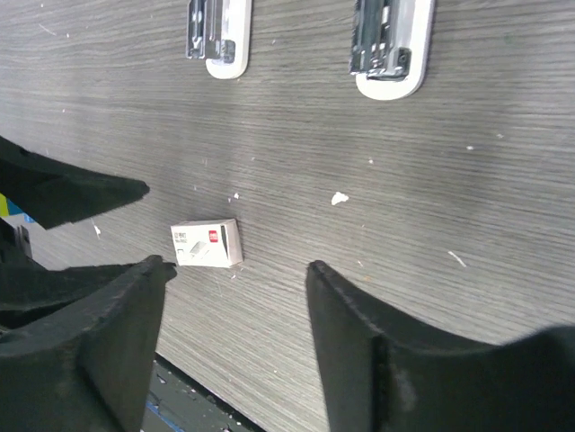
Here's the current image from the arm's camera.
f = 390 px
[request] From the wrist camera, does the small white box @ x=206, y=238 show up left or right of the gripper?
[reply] Left
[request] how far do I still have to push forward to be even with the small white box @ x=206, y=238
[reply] Roughly 0.080 meters
